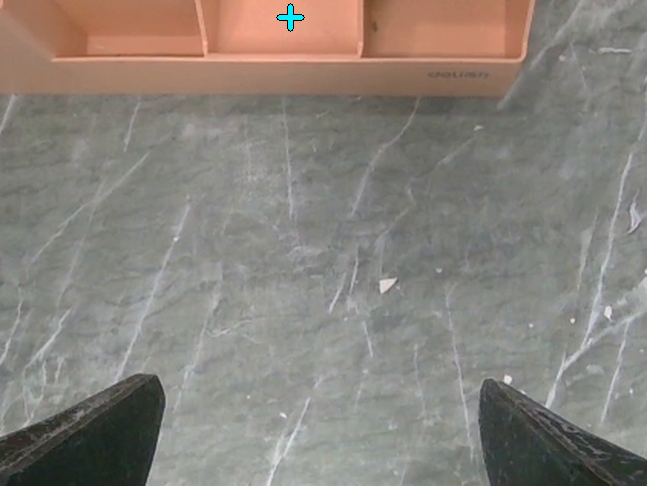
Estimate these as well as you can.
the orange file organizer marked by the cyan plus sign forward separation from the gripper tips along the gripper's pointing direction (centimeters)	25
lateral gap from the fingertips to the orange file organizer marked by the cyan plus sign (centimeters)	left 3
